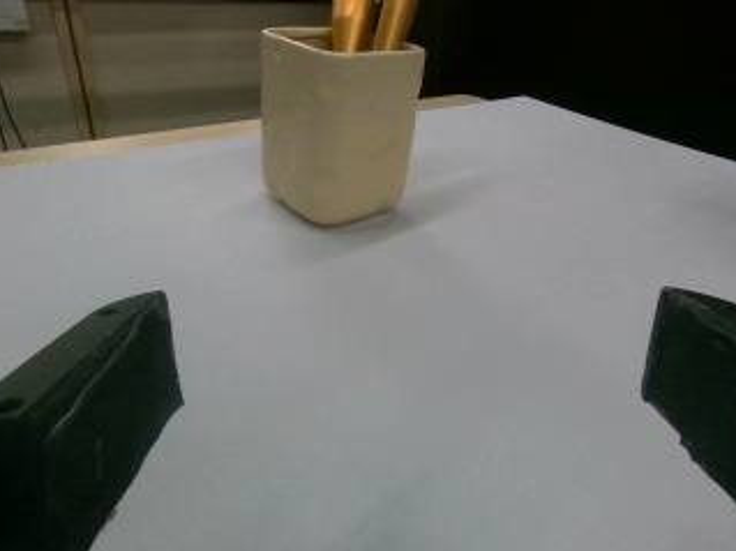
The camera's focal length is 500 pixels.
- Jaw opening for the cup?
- About 98 mm
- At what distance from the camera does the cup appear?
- About 287 mm
